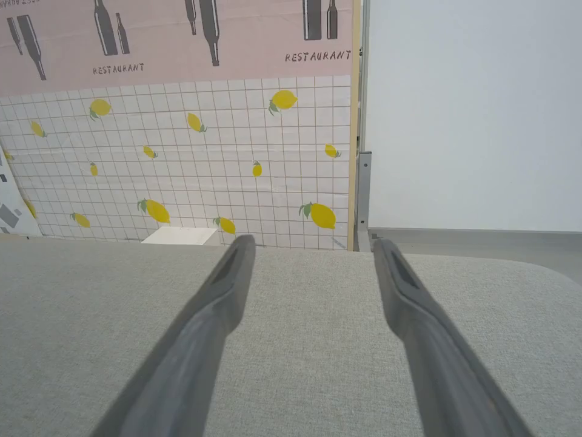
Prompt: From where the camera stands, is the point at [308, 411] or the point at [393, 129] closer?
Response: the point at [308, 411]

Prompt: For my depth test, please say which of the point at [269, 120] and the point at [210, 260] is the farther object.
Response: the point at [269, 120]

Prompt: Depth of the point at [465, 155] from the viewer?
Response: 96.2 centimeters

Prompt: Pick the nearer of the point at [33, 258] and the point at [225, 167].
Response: the point at [33, 258]

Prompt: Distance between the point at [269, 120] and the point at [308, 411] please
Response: 77.3 centimeters

